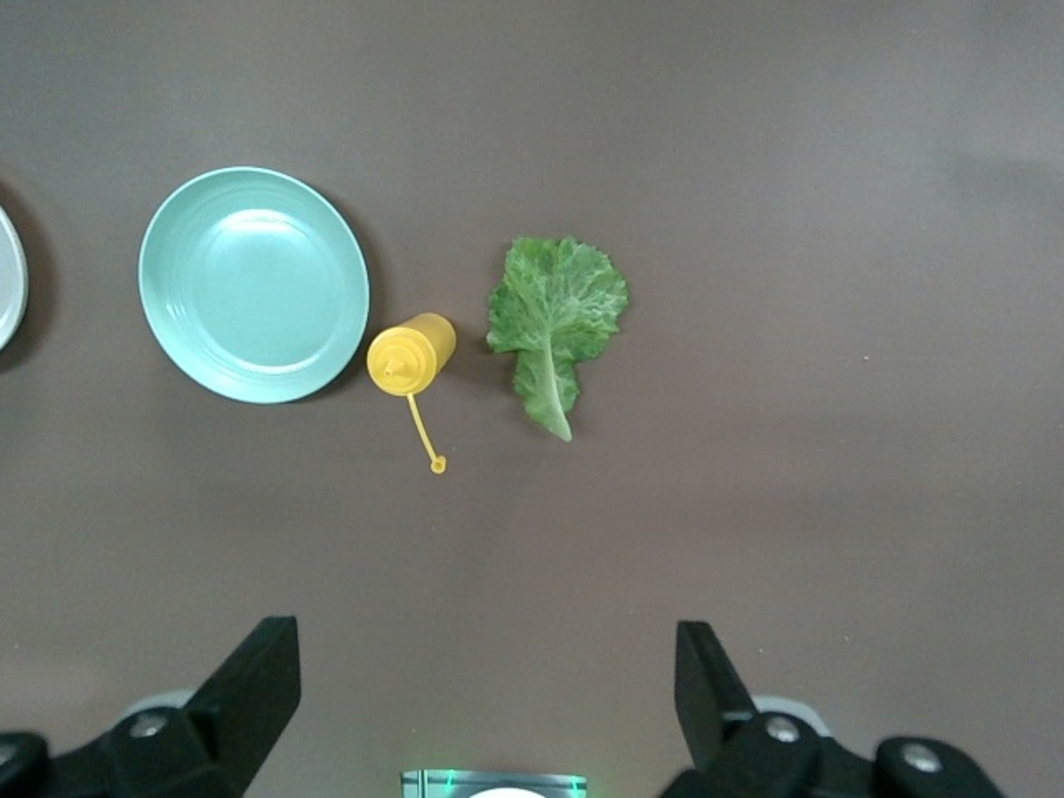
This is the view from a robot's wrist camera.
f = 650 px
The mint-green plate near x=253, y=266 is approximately 196mm in width.
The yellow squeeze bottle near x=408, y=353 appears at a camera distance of 426mm.
